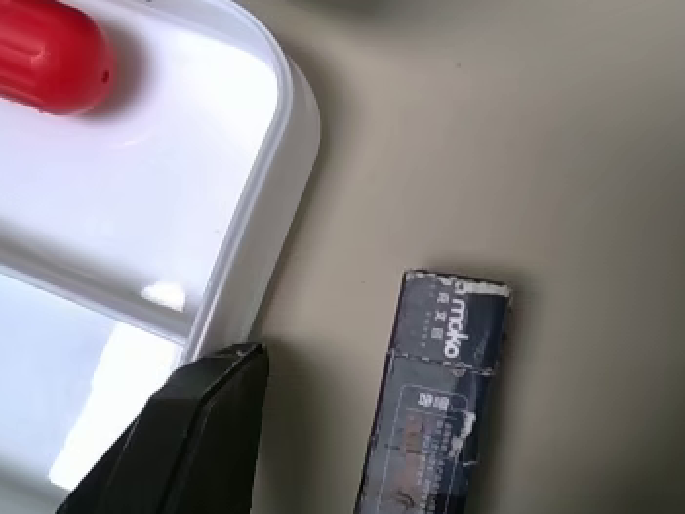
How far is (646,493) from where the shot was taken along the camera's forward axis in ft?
0.379

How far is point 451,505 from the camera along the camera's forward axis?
108mm

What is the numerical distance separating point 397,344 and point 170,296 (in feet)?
0.129

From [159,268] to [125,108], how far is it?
1.07 inches

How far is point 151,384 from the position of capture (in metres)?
0.129

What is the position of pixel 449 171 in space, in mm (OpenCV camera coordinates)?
(18, -14, 125)

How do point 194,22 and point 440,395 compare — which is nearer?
point 440,395

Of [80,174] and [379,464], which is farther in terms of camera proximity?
[80,174]

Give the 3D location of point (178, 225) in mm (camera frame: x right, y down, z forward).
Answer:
(-26, -5, 129)

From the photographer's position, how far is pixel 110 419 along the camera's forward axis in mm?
129

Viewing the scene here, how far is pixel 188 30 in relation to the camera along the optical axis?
0.434ft

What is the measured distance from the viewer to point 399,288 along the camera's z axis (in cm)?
12.5

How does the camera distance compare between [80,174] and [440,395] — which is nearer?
[440,395]

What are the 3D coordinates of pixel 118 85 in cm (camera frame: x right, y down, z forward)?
(-3.6, -2.8, 13.4)

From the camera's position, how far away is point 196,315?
0.417 ft

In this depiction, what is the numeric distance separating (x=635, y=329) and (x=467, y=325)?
0.096ft

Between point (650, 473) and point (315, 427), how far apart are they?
55 mm

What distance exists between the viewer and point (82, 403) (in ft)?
0.426

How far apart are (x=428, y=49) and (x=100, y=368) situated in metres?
0.075

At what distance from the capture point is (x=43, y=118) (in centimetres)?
13.5

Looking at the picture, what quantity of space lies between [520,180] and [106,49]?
6.7cm
